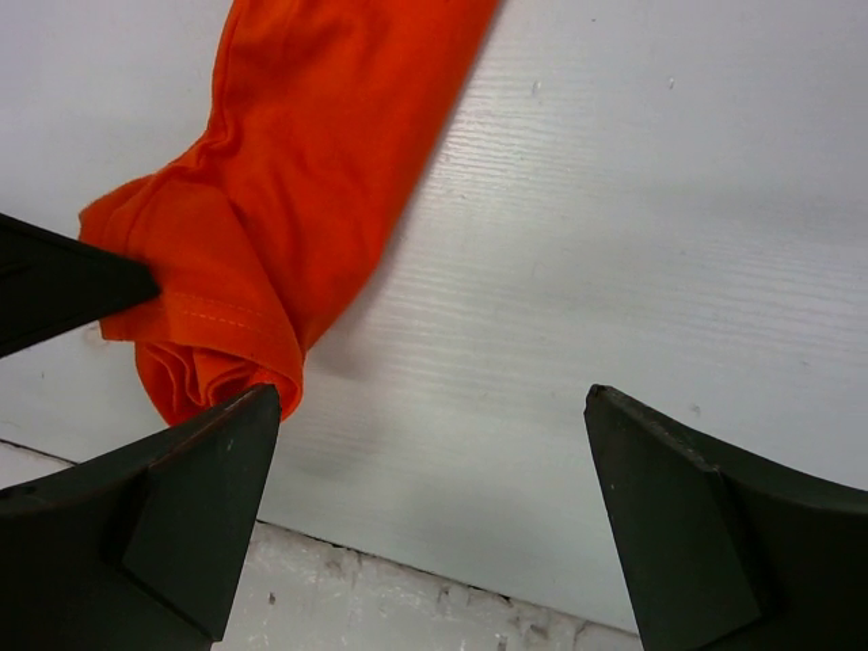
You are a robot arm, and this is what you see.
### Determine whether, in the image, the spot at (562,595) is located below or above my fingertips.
In the image, the spot at (562,595) is below the fingertips.

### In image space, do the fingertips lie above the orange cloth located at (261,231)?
No.

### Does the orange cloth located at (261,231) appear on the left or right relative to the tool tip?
In the photo, the orange cloth located at (261,231) is found to the left of the gripper.

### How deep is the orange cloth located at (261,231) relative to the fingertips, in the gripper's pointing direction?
Measured along the approach axis, the fingertips are short of the orange cloth located at (261,231) by 3.9 inches.

